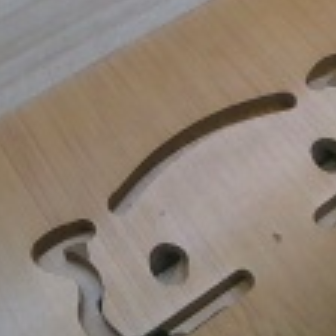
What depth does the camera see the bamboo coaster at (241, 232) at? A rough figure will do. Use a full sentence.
The camera sees the bamboo coaster at (241, 232) at a depth of 102 millimetres.
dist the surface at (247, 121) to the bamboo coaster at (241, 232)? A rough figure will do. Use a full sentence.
Taking depth into account, the surface at (247, 121) and the bamboo coaster at (241, 232) are 20 millimetres apart.
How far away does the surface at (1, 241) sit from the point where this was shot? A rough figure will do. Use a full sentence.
The surface at (1, 241) sits 100 millimetres from the camera.
